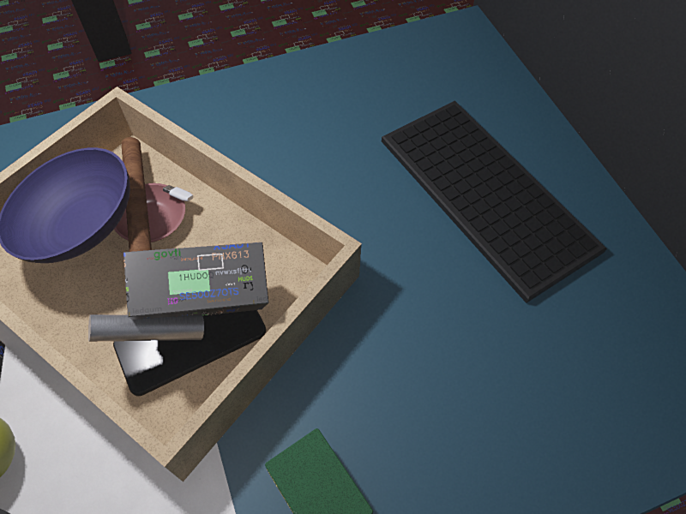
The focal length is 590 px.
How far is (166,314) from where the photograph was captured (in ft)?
1.904

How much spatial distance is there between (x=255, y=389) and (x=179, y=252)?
16.8cm

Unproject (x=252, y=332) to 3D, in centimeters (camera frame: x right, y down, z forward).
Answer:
(-10.3, 8.6, 66.7)

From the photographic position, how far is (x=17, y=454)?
0.608 m

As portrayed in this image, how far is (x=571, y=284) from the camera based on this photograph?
716mm

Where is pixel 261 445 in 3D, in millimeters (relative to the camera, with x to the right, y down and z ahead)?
(-85, 197, 615)

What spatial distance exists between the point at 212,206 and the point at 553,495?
520 millimetres

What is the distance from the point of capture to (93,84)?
2054 millimetres

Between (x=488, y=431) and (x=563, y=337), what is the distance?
0.147m

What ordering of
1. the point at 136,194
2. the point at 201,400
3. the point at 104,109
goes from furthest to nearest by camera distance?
the point at 104,109 → the point at 136,194 → the point at 201,400

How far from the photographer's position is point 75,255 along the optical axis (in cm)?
63.4

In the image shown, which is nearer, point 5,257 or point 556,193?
point 5,257

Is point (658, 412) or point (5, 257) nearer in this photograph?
point (658, 412)

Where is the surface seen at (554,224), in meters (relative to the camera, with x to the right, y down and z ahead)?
(0.266, -0.042, 0.741)

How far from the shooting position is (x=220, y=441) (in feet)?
2.023

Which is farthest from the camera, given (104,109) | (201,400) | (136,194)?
(104,109)

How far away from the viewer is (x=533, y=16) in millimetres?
854

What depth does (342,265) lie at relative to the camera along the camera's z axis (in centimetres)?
64.2

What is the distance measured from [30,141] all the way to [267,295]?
476mm

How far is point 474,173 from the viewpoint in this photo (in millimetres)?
785

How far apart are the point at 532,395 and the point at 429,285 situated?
17.1cm

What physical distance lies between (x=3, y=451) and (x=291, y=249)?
1.205 feet
